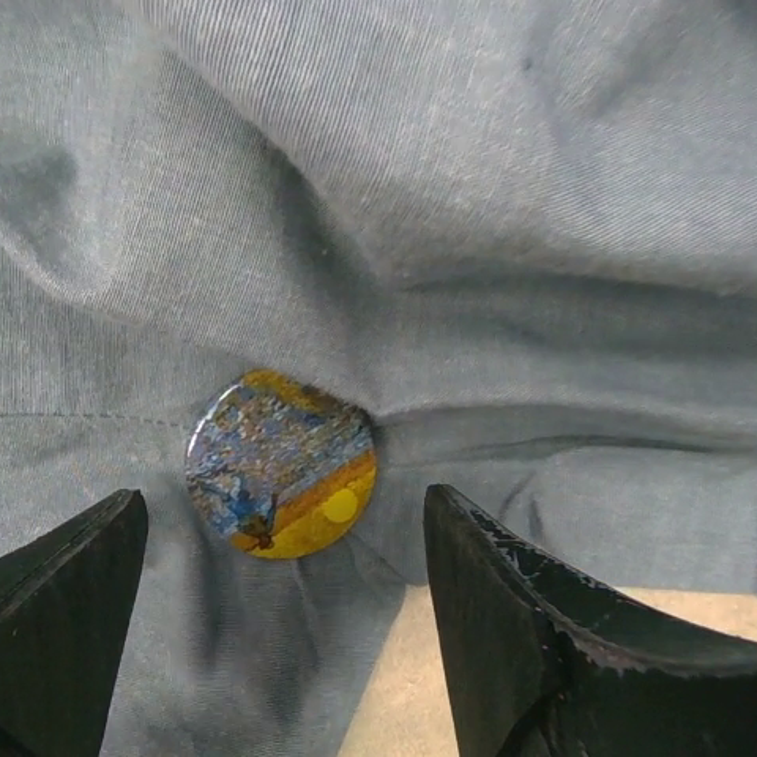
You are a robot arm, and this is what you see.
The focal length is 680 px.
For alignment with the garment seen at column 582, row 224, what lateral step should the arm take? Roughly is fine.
Right 4 centimetres.
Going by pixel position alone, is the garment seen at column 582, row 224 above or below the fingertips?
Above.
